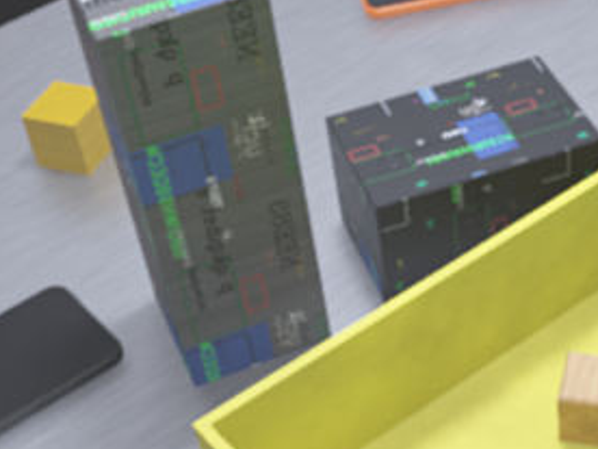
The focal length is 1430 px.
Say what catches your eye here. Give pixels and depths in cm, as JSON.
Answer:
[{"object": "box", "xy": [456, 168], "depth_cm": 70.1}, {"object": "cube", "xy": [594, 400], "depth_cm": 62.5}]

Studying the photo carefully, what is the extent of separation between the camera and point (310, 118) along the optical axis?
0.87 metres

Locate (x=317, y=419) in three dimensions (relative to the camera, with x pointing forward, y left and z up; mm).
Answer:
(633, -8, -87)

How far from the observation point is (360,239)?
0.75m

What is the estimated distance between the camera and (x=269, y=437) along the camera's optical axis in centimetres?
61.9

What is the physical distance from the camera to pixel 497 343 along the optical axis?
68.8 cm

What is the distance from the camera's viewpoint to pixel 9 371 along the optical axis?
730mm

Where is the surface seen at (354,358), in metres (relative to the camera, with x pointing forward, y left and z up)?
(0.628, -0.024, -0.059)

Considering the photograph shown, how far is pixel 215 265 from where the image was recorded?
0.67 meters

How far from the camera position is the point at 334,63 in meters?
0.91

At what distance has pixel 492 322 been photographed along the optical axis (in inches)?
26.67
